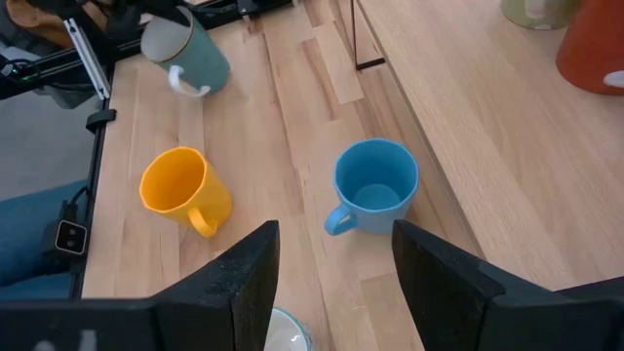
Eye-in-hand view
Suppose wrapping paper unrolled sideways across the frame reached the handle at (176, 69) first and the blue mug at (375, 174) second. Which edge, left or right, did it start at? Answer: left
Suppose the image is rotated 180 degrees. Which of the handle or the blue mug at (375, 174) would end up nearer the top edge? Answer: the blue mug
Which side should I shove the yellow mug at (172, 183) from, left or right, so it slides out of the frame across the more distant side edge? Answer: left
Relative to the handle, is steering to the right a move away from or toward it? Answer: away from
When passing the blue mug at (375, 174) over to the yellow mug at (172, 183), does the object travel rightward in the photo? Answer: no
